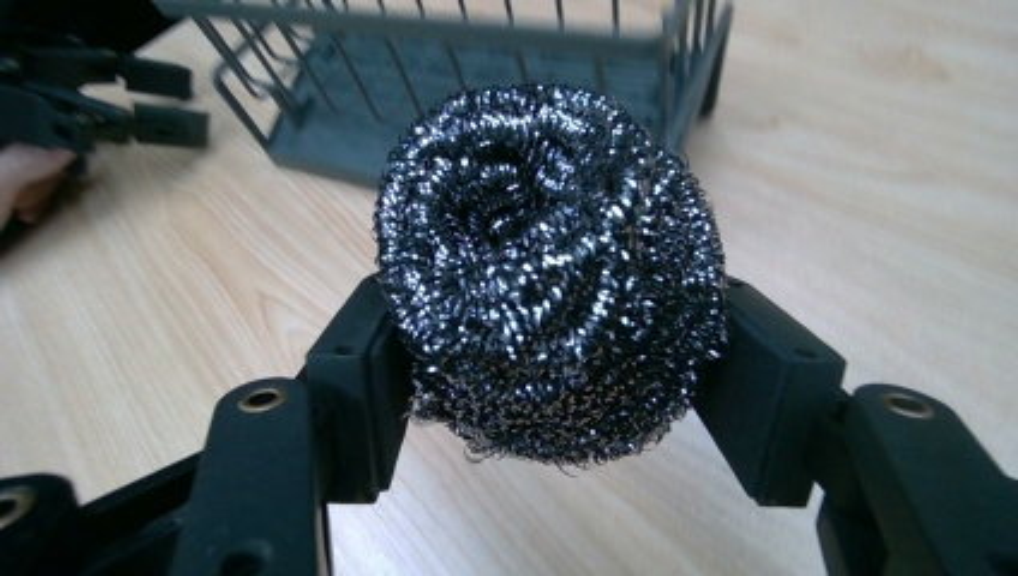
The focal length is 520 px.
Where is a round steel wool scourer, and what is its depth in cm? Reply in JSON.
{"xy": [553, 258], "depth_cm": 7.0}
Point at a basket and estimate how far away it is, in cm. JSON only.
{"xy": [620, 54], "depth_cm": 14.1}
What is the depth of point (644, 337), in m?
0.072
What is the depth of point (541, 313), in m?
0.069
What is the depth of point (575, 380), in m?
0.070
